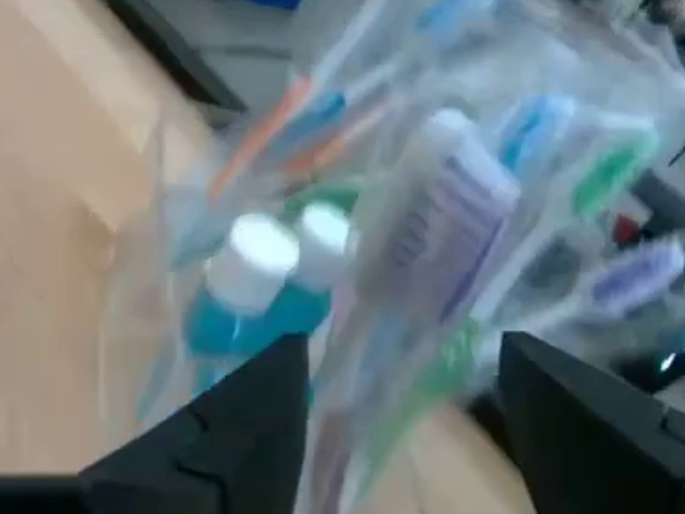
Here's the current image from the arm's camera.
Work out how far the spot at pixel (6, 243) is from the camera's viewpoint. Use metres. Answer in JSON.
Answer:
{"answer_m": 0.247}
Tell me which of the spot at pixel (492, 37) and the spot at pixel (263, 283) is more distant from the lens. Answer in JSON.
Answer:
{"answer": "spot at pixel (492, 37)"}
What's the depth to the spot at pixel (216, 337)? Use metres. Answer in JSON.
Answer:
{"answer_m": 0.185}
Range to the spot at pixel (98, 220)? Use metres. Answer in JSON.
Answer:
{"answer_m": 0.282}
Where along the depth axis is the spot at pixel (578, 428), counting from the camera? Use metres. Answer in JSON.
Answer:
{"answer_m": 0.077}
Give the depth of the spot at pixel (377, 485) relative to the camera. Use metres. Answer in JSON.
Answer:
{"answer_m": 0.259}
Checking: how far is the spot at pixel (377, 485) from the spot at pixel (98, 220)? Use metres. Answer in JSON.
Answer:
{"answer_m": 0.175}
